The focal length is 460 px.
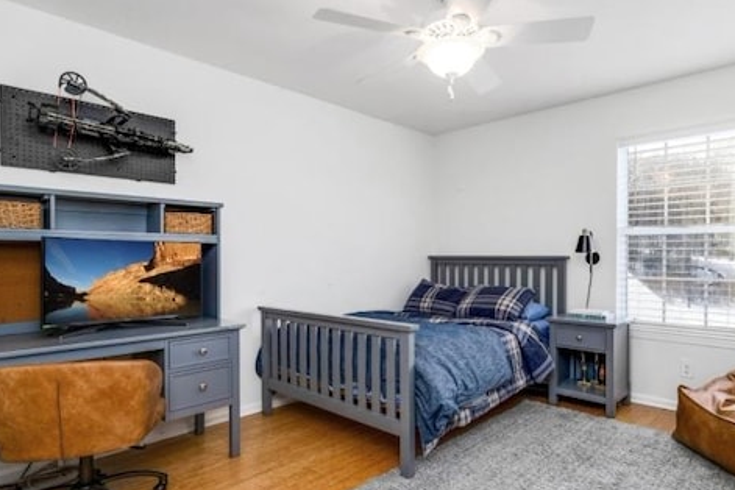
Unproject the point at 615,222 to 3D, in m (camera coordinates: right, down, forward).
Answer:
(2.02, -0.18, 3.50)

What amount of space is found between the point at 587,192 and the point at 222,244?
2.92 m

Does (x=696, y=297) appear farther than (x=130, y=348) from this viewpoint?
Yes

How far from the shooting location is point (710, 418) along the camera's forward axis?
2.26 m

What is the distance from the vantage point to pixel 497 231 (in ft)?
14.2

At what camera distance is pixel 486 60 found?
3001mm

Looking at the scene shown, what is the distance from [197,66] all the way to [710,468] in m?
3.97

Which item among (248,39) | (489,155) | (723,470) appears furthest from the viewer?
(489,155)

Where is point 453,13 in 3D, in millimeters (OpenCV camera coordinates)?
(356, -939, 1845)

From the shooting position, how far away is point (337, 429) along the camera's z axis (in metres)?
3.09

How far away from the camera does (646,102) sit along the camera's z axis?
11.0 feet

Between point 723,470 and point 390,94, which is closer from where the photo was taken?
point 723,470

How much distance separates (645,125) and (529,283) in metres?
1.60

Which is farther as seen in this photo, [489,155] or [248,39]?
[489,155]

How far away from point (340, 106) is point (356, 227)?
106cm

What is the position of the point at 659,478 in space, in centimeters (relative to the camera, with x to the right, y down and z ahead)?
(152, 121, 219)

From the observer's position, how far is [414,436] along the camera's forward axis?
2420mm

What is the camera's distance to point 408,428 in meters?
2.39

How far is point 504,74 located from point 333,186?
1.68 metres

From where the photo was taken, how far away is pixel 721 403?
2348 mm

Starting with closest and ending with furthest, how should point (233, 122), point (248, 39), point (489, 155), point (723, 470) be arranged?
1. point (723, 470)
2. point (248, 39)
3. point (233, 122)
4. point (489, 155)

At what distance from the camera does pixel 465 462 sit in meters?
2.49

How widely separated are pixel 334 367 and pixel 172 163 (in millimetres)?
1702
